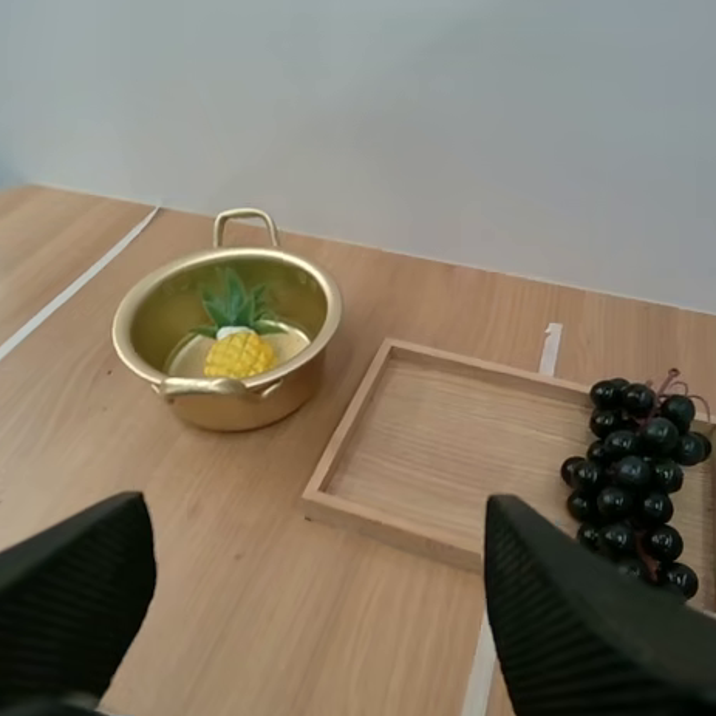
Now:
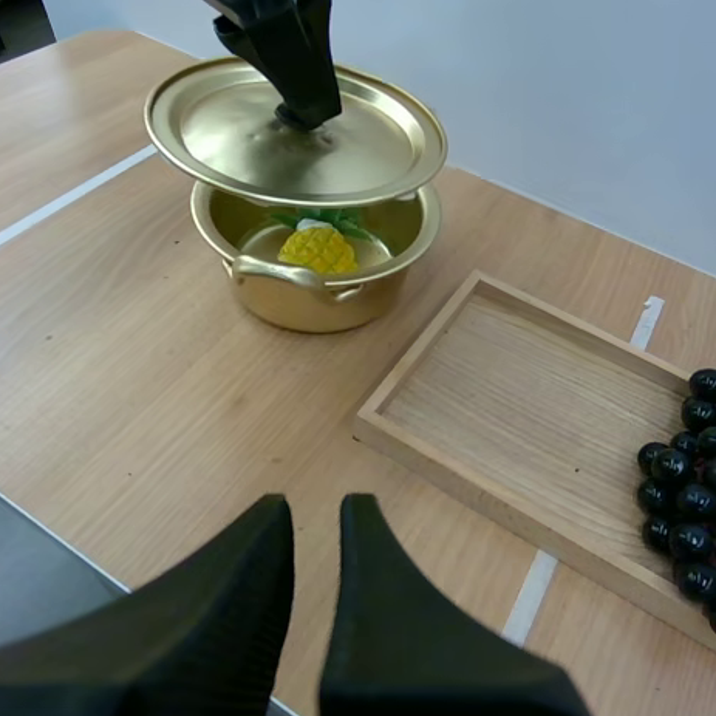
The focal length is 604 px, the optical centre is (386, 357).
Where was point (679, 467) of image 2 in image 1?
[594, 475]
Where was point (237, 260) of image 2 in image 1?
[163, 383]
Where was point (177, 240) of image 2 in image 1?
[109, 370]
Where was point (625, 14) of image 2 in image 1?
[460, 94]
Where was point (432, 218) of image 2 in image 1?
[334, 300]
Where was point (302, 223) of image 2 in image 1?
[220, 332]
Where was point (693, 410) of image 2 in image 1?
[598, 420]
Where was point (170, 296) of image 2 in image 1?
[112, 425]
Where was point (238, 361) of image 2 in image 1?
[186, 471]
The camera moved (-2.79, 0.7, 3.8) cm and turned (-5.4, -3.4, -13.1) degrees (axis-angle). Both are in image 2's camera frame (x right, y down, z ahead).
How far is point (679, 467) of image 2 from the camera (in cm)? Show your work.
In image 1: (594, 475)
Lens distortion: small
Corrected for the turn = (594, 475) rotated by (5.4, 3.4, 13.1) degrees = (604, 467)
Disparity in x = 604 - 679 = -75 px
Pixels from centre = 604 - 386 = 218 px
Depth = (focal length * move right - pixels from centre * move ahead) / disparity = (604 * (-2.79) - 218 * 3.8) / (-75) = (-1685.16 - 828.4) / (-75) = -2513.56 / (-75) = 33.5 cm
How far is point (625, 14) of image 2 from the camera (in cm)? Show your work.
In image 1: (460, 94)
Lens distortion: small
Corrected for the turn = (460, 94) rotated by (5.4, 3.4, 13.1) degrees = (569, 50)
Disparity in x = 569 - 625 = -56 px
Pixels from centre = 569 - 386 = 183 px
Depth = (focal length * move right - pixels from centre * move ahead) / disparity = (604 * (-2.79) - 183 * 3.8) / (-56) = (-1685.16 - 695.4) / (-56) = -2380.56 / (-56) = 42.5 cm
